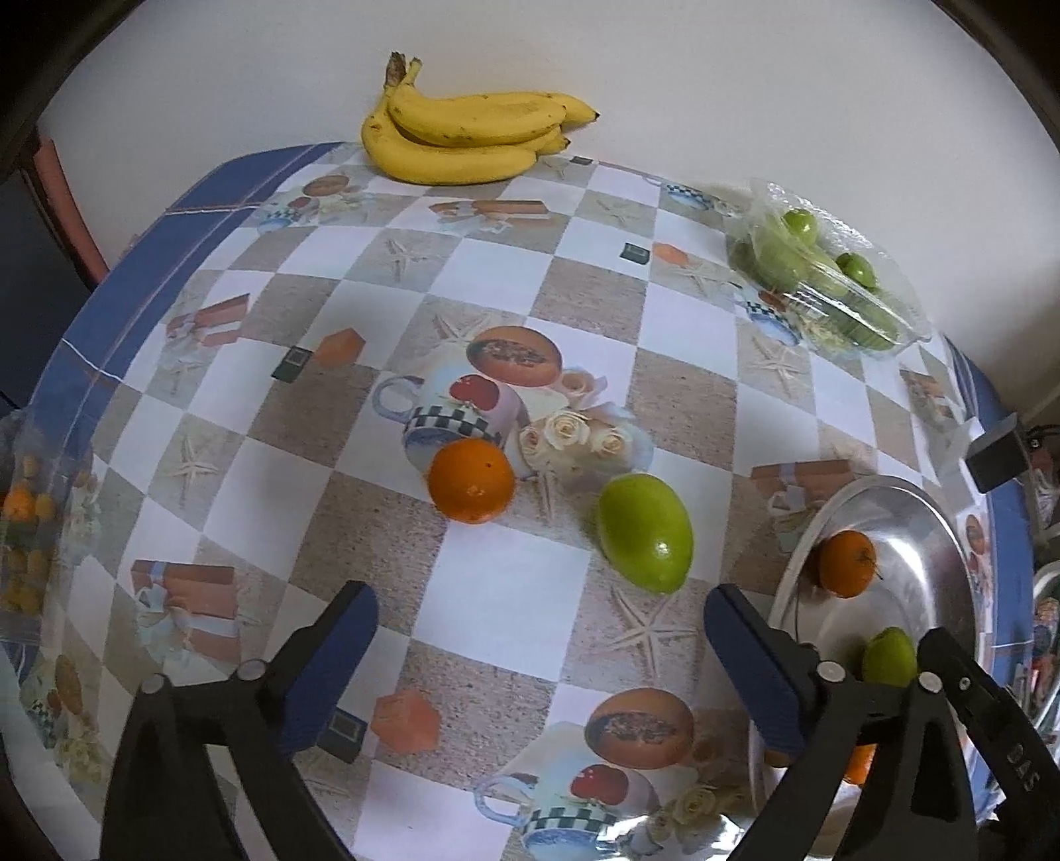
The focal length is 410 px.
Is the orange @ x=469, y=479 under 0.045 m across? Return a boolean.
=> true
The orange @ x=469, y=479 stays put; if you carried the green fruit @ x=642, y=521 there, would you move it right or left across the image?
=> left
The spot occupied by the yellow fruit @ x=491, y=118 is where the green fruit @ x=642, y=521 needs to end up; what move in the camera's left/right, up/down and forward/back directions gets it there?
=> 0.08 m left; 0.32 m up; 0.09 m forward
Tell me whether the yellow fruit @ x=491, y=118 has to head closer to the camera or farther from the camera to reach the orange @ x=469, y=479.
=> closer
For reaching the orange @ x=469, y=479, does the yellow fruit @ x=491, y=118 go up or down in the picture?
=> down
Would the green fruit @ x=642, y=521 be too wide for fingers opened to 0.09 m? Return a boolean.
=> false
